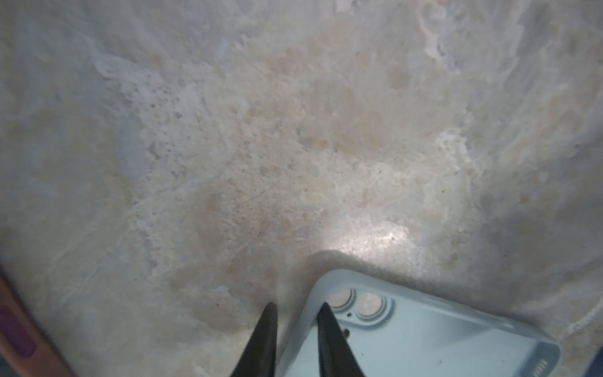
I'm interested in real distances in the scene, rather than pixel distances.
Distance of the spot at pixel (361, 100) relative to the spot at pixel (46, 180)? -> roughly 0.116 m
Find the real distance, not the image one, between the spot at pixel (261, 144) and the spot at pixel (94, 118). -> roughly 0.056 m
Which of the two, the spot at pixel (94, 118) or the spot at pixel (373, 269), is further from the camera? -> the spot at pixel (373, 269)
